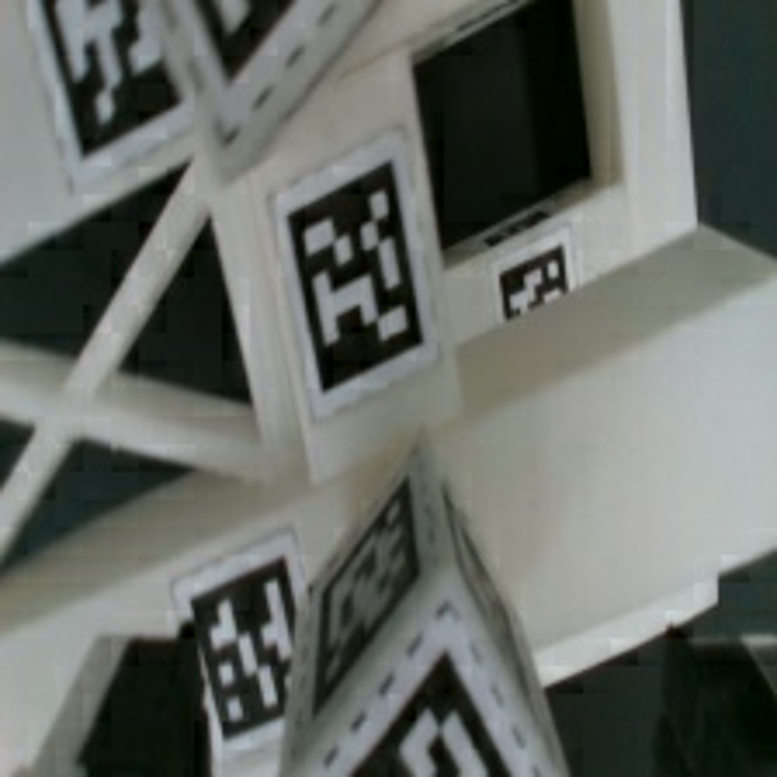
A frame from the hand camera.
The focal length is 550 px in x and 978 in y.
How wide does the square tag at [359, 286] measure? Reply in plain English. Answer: About 2.5 cm across.
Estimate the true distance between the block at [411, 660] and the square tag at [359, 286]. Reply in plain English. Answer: Around 4.4 cm, point to point.
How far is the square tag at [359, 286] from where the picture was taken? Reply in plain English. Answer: 10.4 cm or so.
